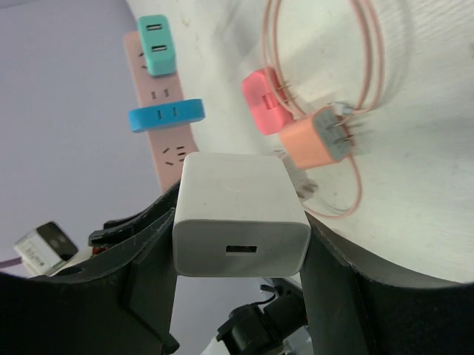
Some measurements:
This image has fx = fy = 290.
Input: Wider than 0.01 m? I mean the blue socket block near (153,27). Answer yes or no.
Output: Yes.
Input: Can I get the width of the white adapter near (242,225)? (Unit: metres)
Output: ~0.050 m.
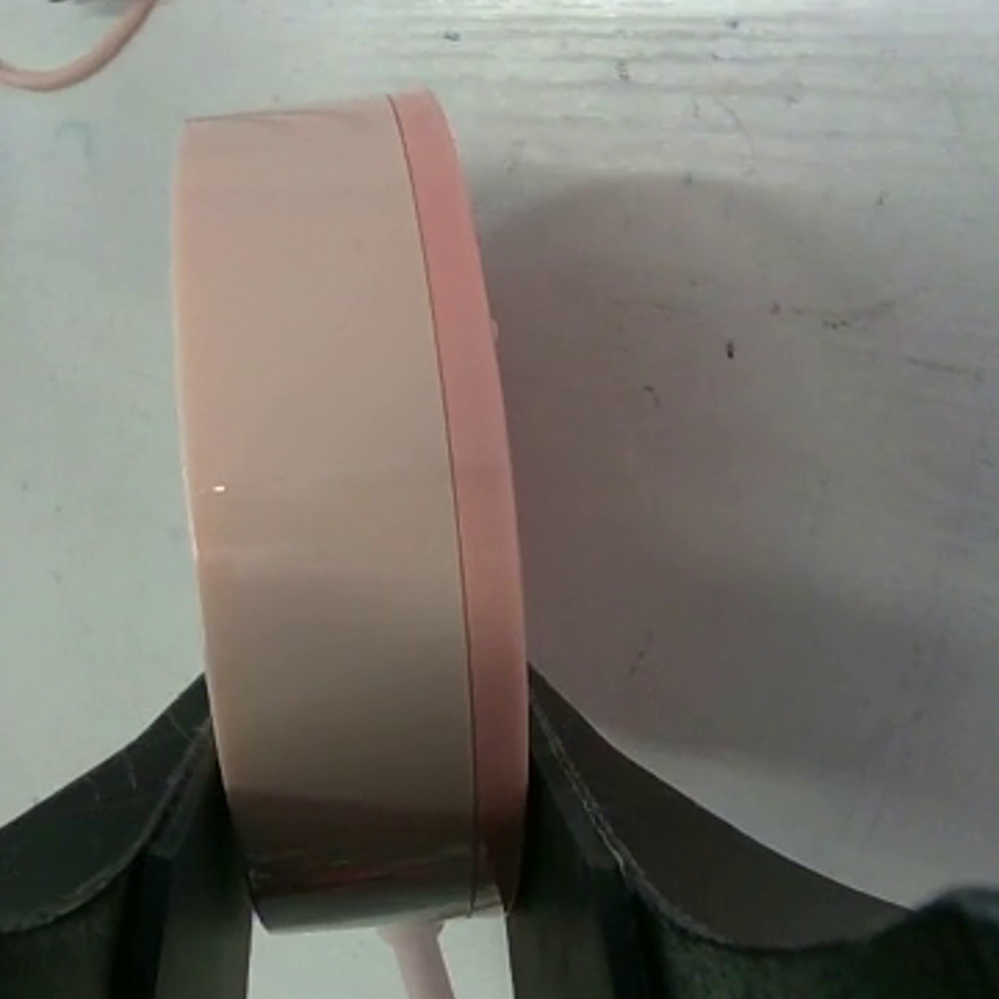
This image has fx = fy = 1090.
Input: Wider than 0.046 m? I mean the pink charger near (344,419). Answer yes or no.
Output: No.
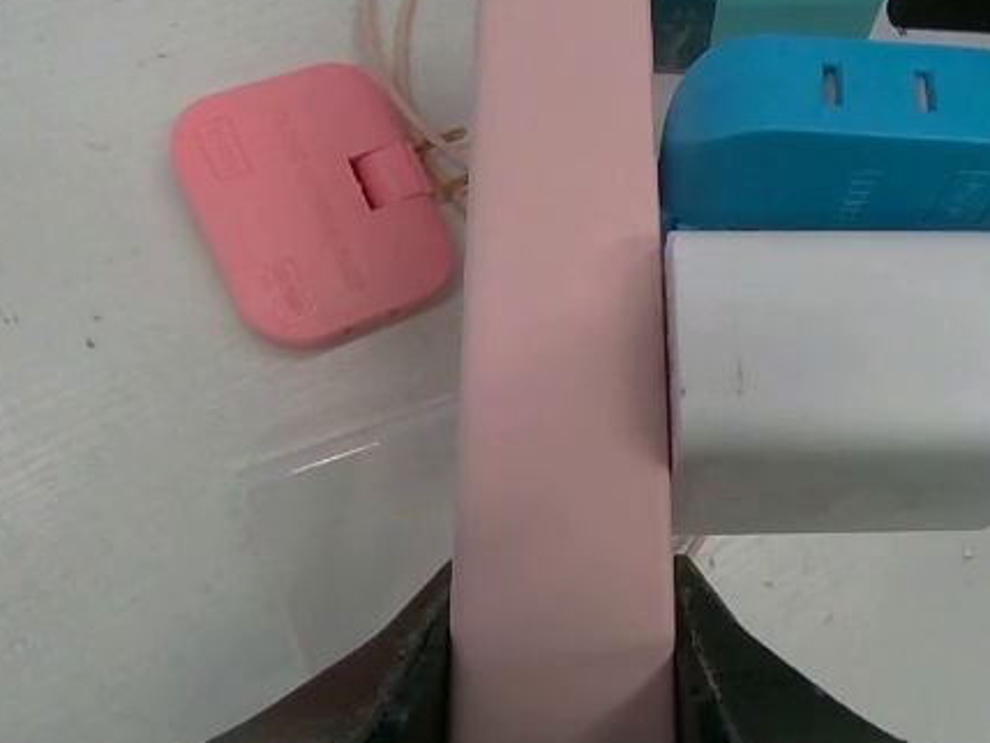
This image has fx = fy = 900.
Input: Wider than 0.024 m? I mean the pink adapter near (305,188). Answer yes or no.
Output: Yes.
